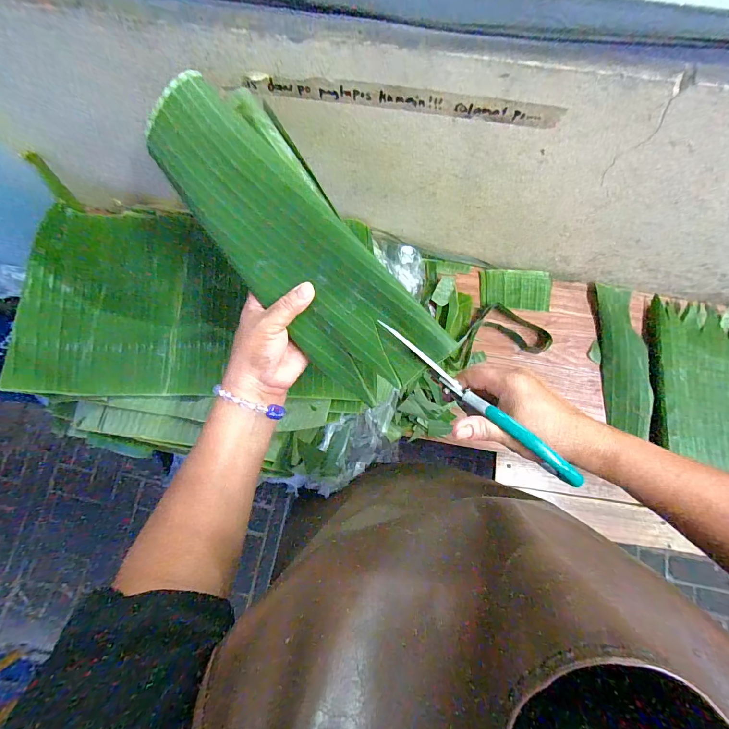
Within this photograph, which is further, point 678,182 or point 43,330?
point 43,330

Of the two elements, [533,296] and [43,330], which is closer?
[43,330]

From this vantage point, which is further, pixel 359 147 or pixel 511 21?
pixel 359 147

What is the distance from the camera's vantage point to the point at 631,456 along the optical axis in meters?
0.282

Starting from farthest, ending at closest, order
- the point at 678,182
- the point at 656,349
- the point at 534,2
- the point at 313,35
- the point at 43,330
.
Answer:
the point at 656,349, the point at 43,330, the point at 678,182, the point at 313,35, the point at 534,2

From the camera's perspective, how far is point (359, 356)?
0.331 metres

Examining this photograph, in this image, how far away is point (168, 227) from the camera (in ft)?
1.796

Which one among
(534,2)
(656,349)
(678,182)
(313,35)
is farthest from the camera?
(656,349)

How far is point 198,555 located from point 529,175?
0.519 metres

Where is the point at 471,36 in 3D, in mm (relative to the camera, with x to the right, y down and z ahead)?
(89, -273, 295)

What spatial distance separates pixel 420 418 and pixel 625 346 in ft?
1.146

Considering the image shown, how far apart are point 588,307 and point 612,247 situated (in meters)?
0.118

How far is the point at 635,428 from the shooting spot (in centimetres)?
54.3

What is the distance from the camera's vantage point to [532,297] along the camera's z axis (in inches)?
23.89

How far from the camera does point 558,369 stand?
1.921ft

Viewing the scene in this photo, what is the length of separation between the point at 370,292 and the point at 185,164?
0.202m

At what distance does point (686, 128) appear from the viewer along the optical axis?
0.331m

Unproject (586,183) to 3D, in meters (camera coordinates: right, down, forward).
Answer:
(0.259, -0.212, 0.414)

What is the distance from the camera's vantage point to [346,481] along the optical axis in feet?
1.573

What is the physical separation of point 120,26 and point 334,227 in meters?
0.285

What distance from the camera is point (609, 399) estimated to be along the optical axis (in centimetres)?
57.1

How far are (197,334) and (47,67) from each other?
0.374 meters

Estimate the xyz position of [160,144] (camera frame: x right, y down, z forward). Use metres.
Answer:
(-0.183, -0.197, 0.318)
